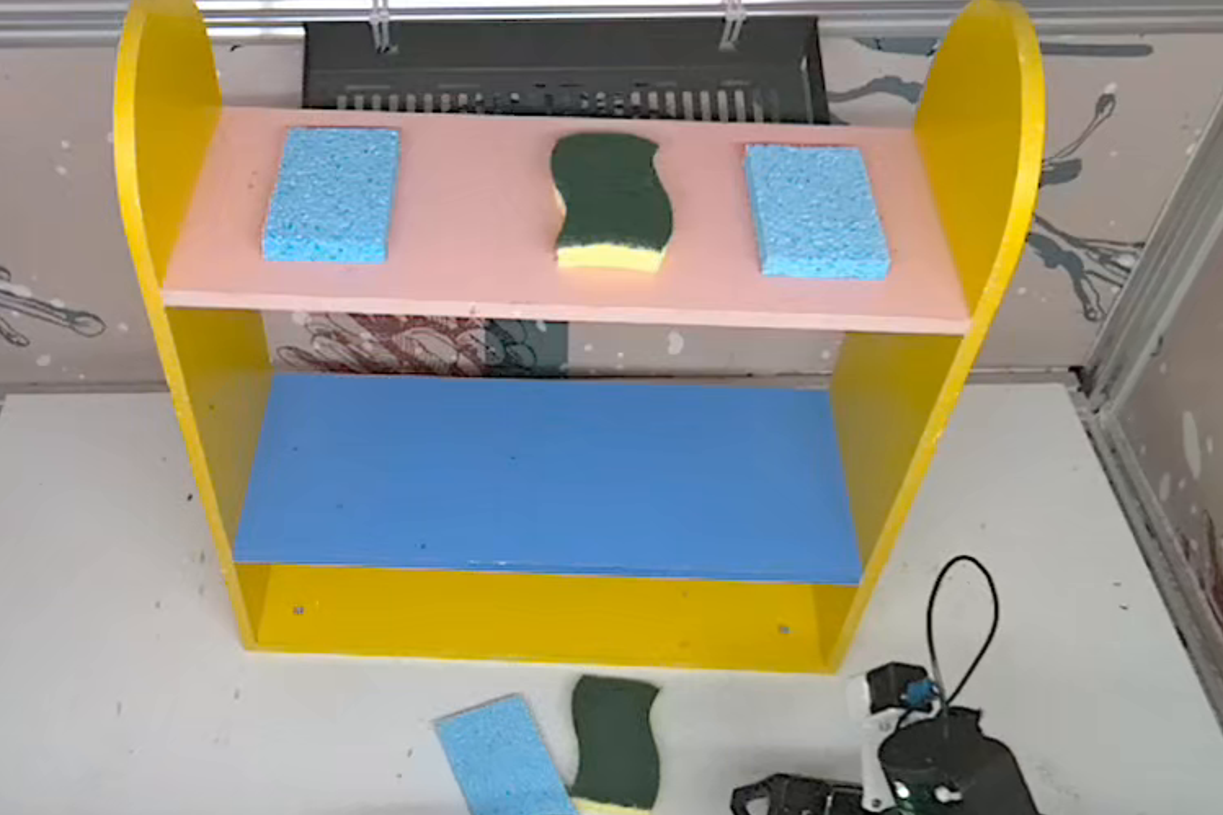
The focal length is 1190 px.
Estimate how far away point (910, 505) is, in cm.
84.4
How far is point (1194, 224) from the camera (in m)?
1.106
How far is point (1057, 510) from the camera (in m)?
1.136
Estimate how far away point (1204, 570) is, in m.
1.116
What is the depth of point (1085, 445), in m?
1.185
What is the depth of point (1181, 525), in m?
1.156
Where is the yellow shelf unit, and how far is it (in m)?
(613, 515), 0.961 m
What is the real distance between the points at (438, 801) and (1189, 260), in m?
0.867
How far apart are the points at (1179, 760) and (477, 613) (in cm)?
58.8
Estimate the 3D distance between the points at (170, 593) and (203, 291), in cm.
42.5
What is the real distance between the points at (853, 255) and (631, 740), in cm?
42.7
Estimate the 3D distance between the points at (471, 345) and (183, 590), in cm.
39.5
